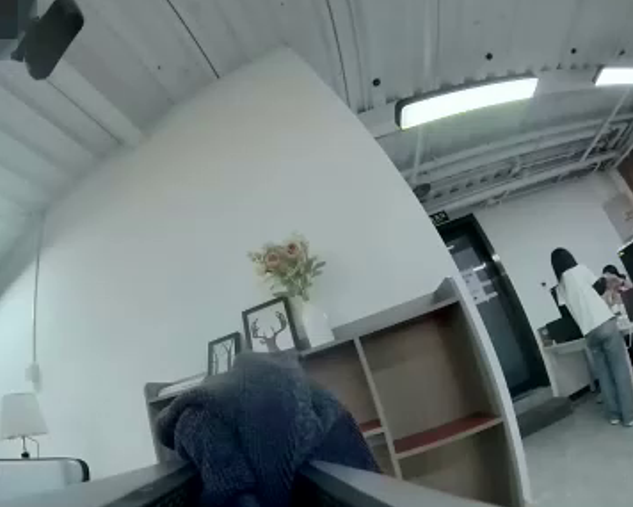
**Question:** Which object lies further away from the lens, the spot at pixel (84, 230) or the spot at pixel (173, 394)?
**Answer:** the spot at pixel (84, 230)

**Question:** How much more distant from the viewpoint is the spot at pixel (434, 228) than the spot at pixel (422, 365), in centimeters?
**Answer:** 17.5cm

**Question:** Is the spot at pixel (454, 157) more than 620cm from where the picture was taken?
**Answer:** no

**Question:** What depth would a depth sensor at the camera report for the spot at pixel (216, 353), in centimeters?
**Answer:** 75.0cm

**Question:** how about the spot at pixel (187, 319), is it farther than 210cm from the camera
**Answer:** no

